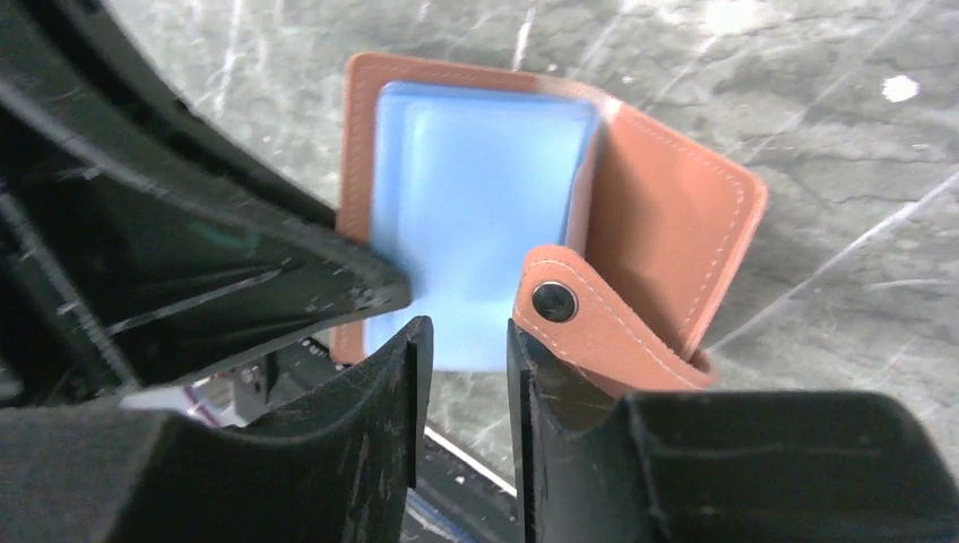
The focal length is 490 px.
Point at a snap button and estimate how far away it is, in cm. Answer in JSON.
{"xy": [554, 299], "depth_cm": 13.0}
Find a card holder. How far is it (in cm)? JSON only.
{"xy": [677, 206], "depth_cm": 12.8}
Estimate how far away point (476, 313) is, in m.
0.162
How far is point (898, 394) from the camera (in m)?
0.156
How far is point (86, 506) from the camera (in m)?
0.031
